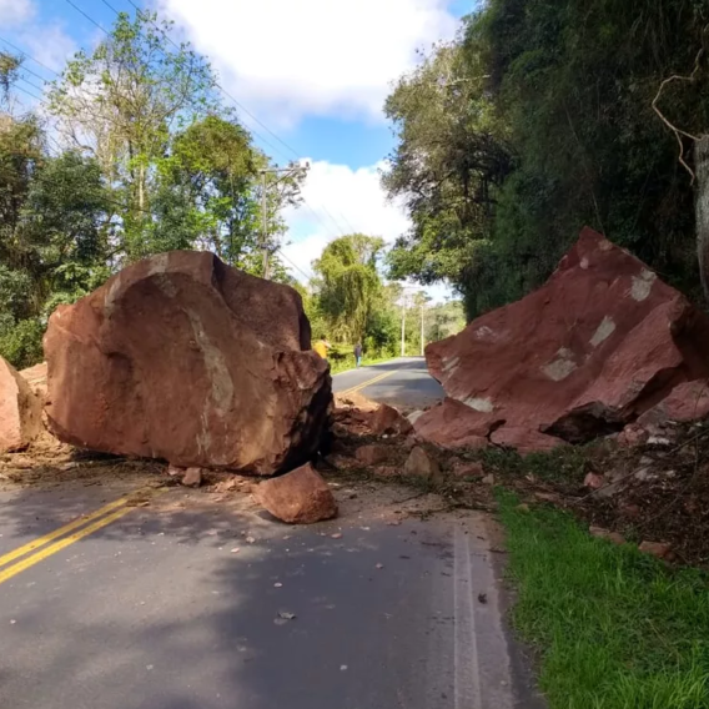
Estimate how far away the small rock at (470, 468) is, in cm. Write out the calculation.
Endpoints: (452, 471), (483, 469)
True size: about 35.9 cm
Apparent size = sqrt((483 - 452)^2 + (471 - 469)^2) = 31 px
Focal length: about 710 px
Depth = focal length * true size / apparent size = 710 * 35.9 / 31 = 822.2 cm
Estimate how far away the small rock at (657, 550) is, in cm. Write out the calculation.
Endpoints: (638, 547), (671, 551)
True size: about 24.3 cm
Apparent size = sqrt((671 - 638)^2 + (551 - 547)^2) = 33 px
Depth = focal length * true size / apparent size = 710 * 24.3 / 33 = 522.8 cm
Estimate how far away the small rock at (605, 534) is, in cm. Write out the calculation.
Endpoints: (588, 529), (626, 541)
True size: about 31.1 cm
Apparent size = sqrt((626 - 588)^2 + (541 - 529)^2) = 40 px
Depth = focal length * true size / apparent size = 710 * 31.1 / 40 = 552.0 cm
